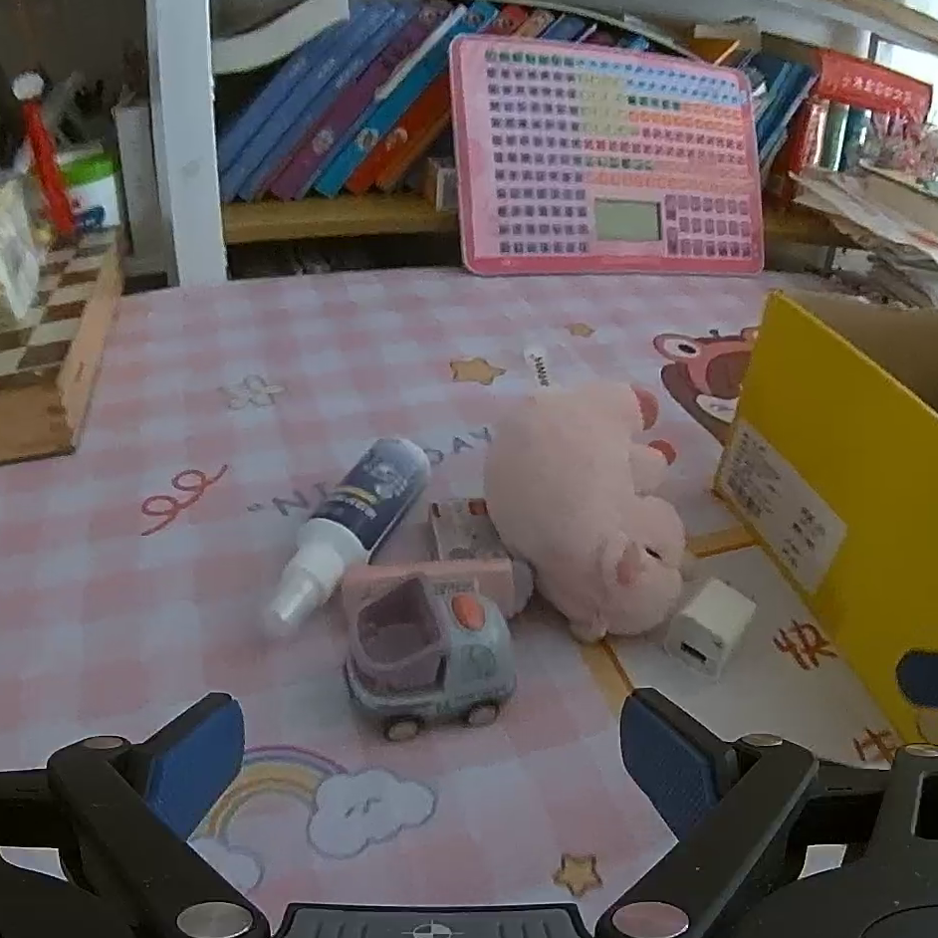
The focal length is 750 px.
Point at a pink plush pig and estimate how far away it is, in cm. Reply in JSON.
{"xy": [584, 504], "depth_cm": 28.1}
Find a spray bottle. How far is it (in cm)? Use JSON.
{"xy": [350, 520], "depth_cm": 30.3}
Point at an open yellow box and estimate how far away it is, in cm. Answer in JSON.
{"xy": [902, 523], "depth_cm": 25.4}
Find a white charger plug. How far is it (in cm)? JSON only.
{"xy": [708, 627], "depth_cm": 27.4}
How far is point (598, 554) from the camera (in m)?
0.27
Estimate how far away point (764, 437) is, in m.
0.34
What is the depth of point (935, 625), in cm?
23.9
